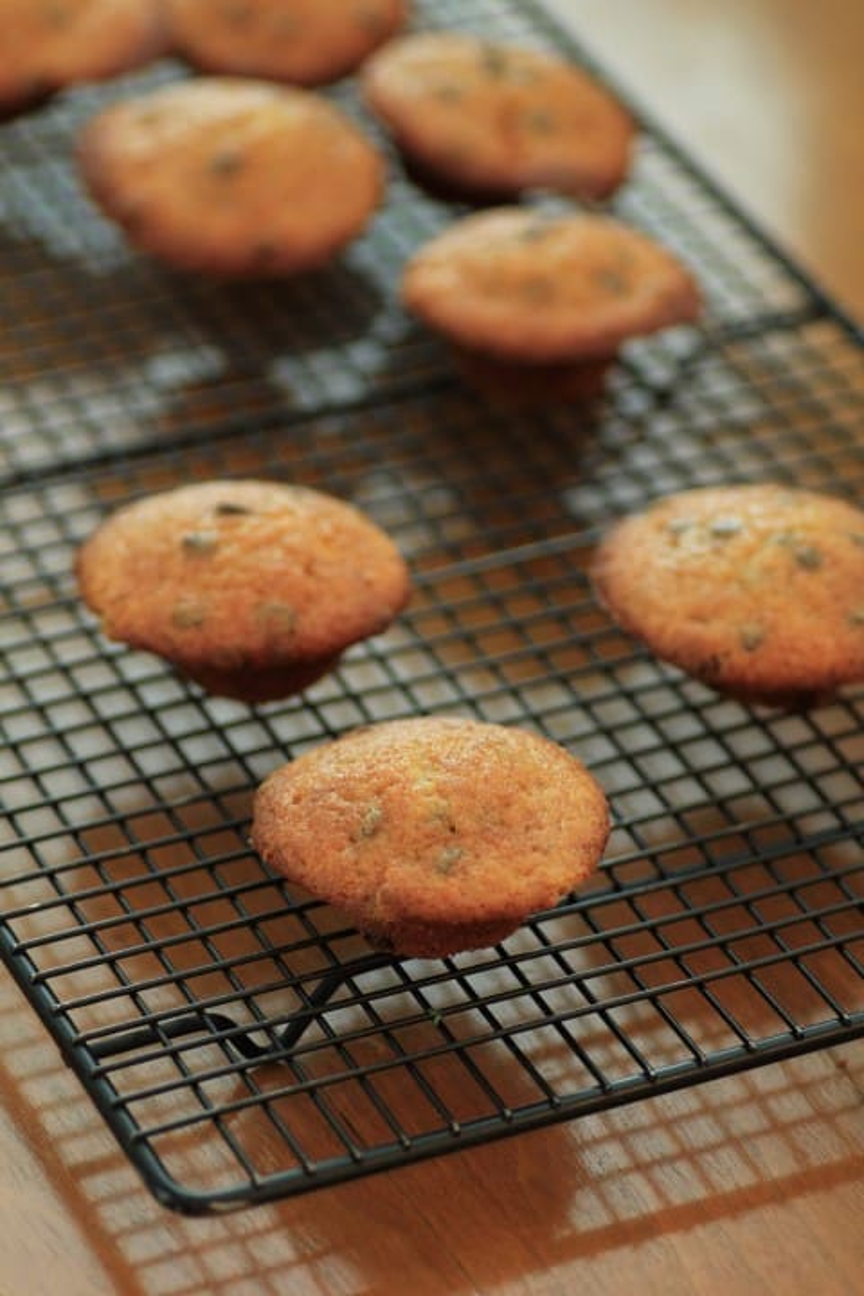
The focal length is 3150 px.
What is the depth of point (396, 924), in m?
0.604
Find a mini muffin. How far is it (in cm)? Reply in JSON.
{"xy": [432, 830], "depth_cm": 61.4}
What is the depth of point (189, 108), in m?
0.831
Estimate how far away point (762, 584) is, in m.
0.680
